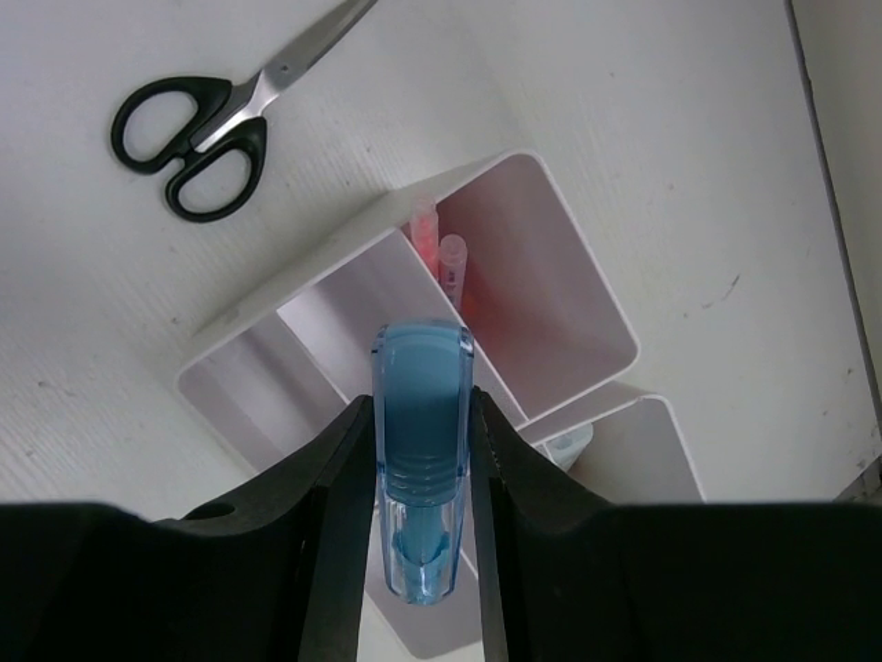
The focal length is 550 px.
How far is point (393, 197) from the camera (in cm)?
26.6
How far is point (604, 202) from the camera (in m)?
0.352
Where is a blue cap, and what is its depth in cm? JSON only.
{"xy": [421, 357], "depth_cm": 13.5}
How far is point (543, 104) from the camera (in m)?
0.324
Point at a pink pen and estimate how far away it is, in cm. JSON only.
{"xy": [423, 221], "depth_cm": 18.2}
